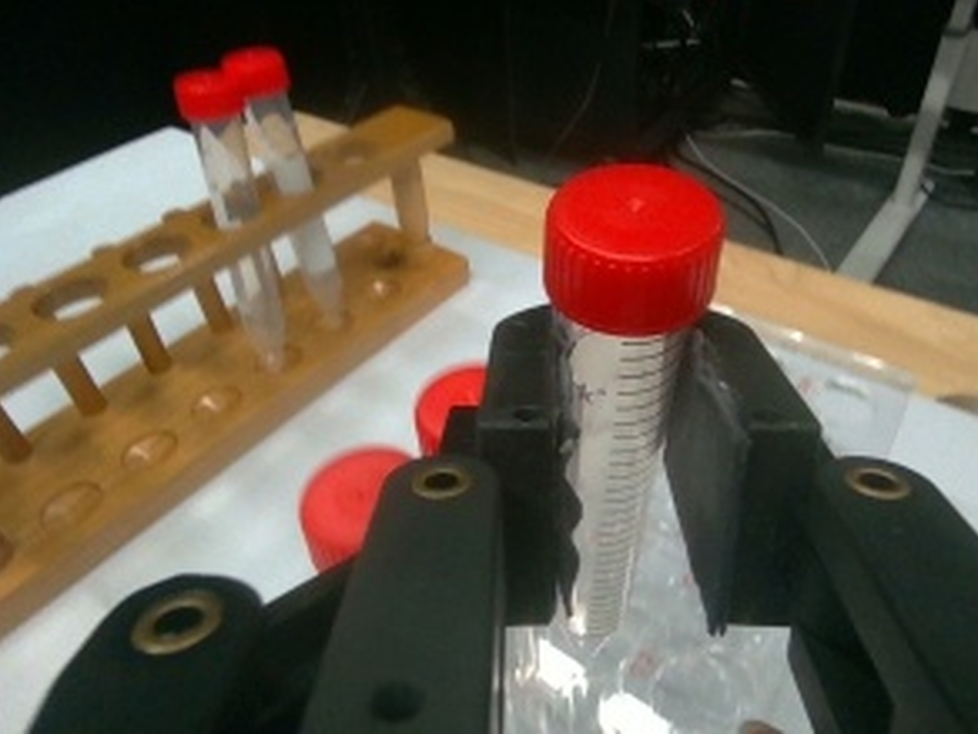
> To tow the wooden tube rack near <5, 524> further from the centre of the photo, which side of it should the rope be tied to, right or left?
left
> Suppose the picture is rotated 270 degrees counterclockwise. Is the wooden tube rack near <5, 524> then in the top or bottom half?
top
